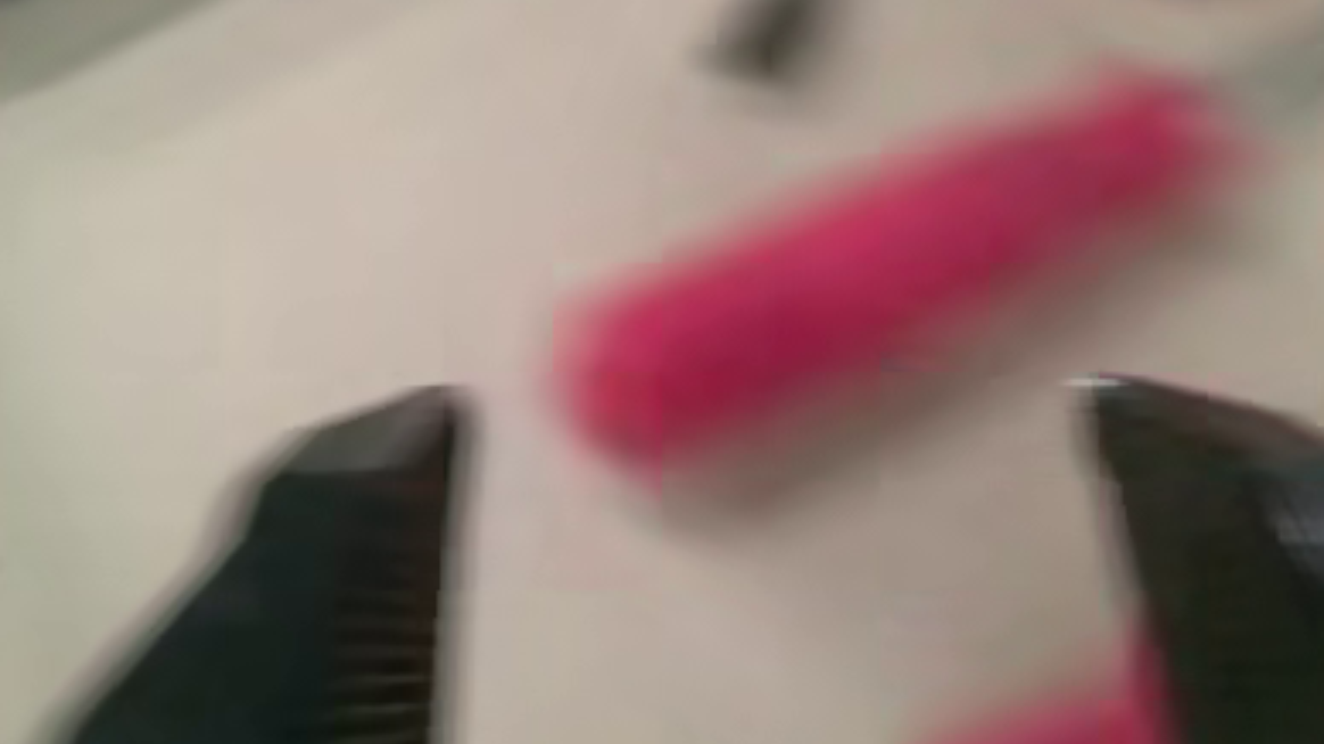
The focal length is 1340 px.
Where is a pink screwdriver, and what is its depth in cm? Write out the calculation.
Pixel: (902, 267)
Edge pixels: (1095, 87), (1156, 224)
Span in pixels = √((1156 - 1095)² + (224 - 87)²) = 150 px
Actual span ≈ 1.9 cm
Depth = focal length × actual span / span in pixels = 1340 × 1.9 / 150 = 17.0 cm
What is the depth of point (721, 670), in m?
0.15
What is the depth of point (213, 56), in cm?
19.5
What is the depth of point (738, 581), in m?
0.15
